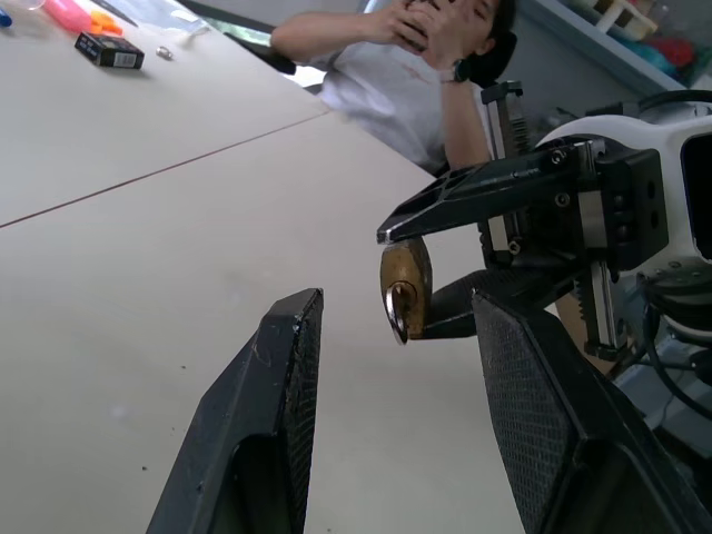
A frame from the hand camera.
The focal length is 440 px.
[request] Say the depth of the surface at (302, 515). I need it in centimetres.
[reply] Depth: 7.2 centimetres.
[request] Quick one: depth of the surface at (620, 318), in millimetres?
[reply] 158 millimetres or so.
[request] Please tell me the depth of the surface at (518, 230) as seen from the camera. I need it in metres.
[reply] About 0.169 metres.
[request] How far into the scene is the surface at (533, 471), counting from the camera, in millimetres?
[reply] Looks like 68 millimetres.
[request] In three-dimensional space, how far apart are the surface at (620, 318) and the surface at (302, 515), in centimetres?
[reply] That's roughly 13.7 centimetres.
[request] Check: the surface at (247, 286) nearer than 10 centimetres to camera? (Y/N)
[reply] N
